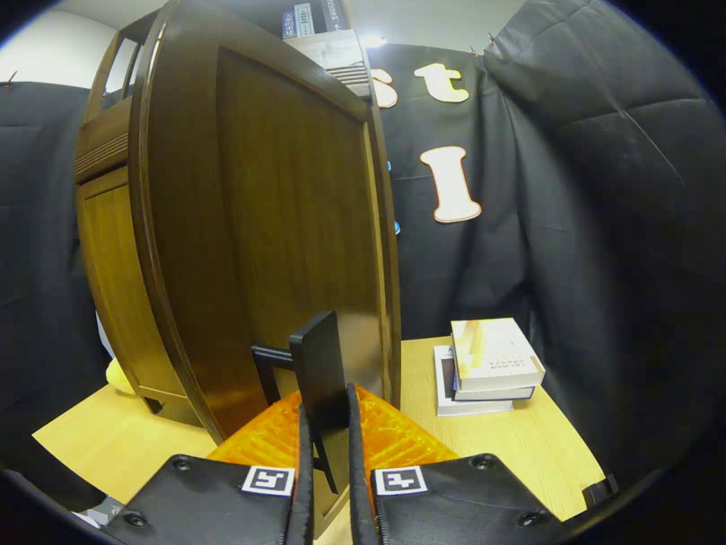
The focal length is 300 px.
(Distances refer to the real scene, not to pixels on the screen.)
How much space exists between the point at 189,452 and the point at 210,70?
641mm

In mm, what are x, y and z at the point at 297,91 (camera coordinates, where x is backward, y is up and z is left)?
(-173, 155, 45)

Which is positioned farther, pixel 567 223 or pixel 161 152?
pixel 567 223

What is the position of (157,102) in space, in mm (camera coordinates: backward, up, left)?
(-79, 84, 86)

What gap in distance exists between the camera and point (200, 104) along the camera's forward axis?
0.336 feet

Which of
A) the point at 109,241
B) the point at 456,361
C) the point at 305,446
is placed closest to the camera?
the point at 305,446

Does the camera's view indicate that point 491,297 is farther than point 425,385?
Yes

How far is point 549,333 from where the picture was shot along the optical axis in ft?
2.794

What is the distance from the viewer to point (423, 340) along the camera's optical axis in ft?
2.813

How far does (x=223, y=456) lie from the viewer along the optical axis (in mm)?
71

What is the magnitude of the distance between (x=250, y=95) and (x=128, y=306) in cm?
45.8

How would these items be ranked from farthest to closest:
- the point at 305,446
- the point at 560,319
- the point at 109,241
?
the point at 560,319, the point at 109,241, the point at 305,446

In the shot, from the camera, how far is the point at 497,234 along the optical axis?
3.437 ft

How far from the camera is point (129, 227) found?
342mm

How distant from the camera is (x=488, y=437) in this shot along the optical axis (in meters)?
0.420

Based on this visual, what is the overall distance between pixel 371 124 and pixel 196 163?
248 millimetres

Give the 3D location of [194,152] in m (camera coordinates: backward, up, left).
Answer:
(-0.107, 0.064, 0.077)

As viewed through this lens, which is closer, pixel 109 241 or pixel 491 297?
pixel 109 241

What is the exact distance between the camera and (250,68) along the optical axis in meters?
0.125

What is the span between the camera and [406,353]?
2.617 feet

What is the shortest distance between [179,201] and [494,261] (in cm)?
113.3

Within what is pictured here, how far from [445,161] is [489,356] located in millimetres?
854

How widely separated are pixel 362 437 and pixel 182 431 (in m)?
0.591
